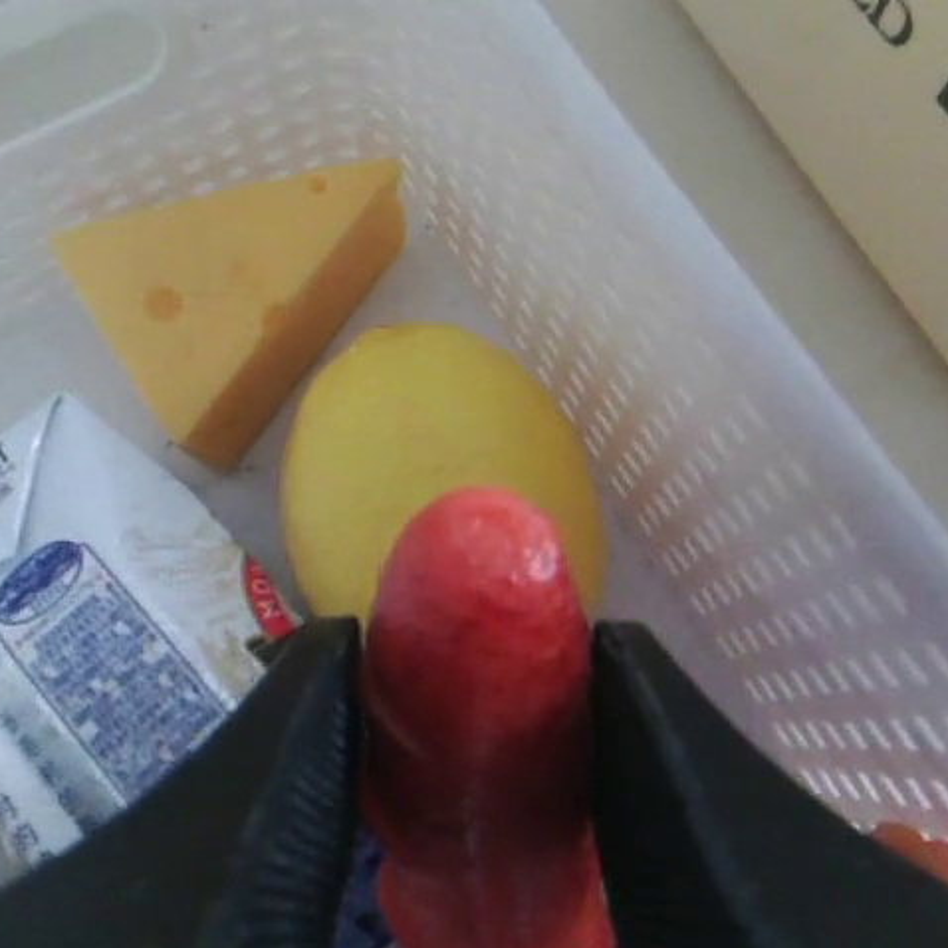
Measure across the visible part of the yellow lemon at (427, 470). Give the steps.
Actual span ≈ 5.1 cm
Endpoints: (282, 478), (587, 462)
Apparent span = √((587 - 282)² + (478 - 462)²) = 305 px
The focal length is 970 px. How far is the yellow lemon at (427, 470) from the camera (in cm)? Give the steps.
Distance from the camera = focal length × actual span / apparent span = 970 × 5.1 / 305 = 16.2 cm
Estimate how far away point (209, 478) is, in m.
0.206
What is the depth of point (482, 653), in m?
0.095
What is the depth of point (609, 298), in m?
0.158
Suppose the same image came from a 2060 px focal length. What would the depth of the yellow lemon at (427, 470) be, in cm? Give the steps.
Distance from the camera = focal length × actual span / apparent span = 2060 × 5.1 / 305 = 34.4 cm
